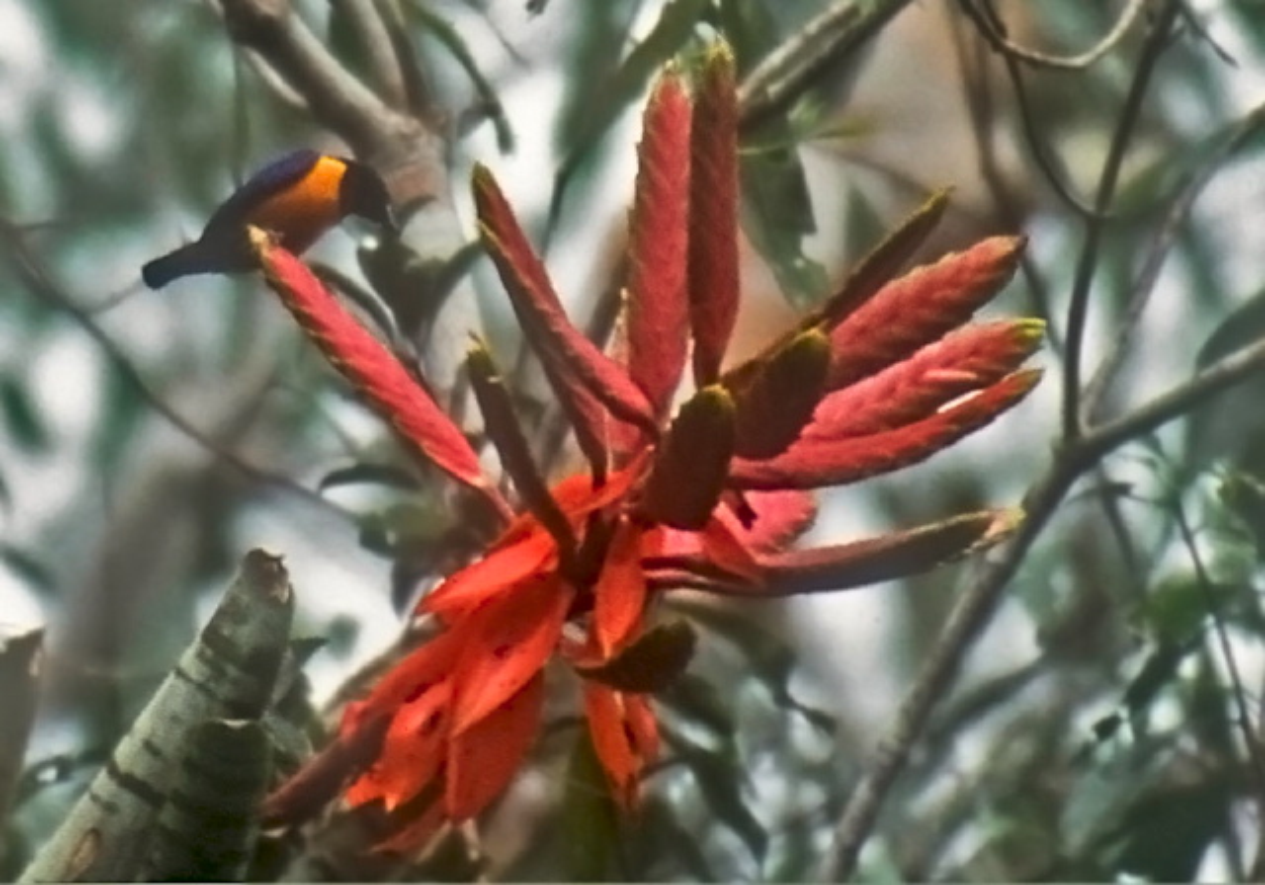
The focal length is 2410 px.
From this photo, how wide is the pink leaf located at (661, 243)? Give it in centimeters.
2.1 cm.
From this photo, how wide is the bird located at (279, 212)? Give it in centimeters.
4.2 cm.
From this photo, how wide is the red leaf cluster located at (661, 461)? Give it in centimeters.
31.9 cm.
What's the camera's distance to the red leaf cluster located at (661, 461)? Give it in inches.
34.8 in.
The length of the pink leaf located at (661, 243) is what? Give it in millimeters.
129 mm.
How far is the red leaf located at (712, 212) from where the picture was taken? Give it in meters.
0.881 m.
